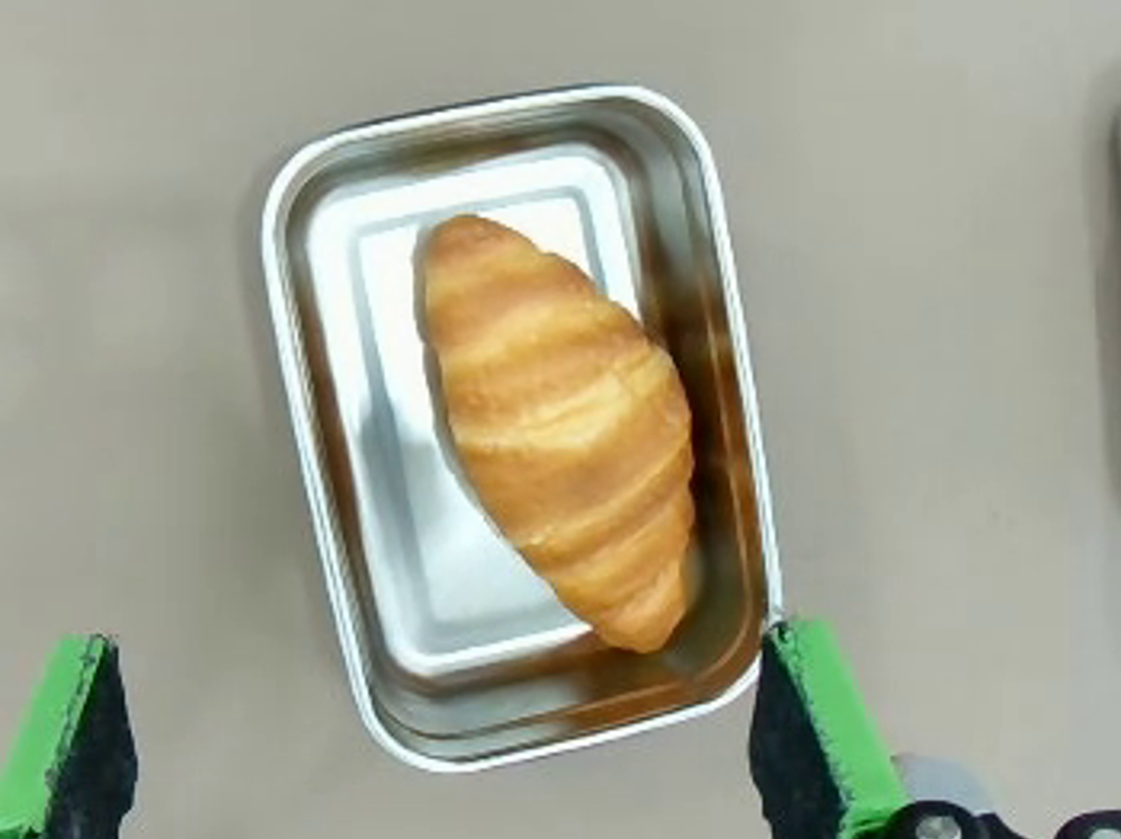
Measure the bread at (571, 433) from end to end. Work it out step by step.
Physical span ≈ 12.7 cm
Edges: (528, 240), (618, 644)
Apparent span = √((618 - 528)² + (644 - 240)²) = 414 px
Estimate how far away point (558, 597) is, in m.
0.348
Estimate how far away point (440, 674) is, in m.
0.372
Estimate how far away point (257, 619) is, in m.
0.368
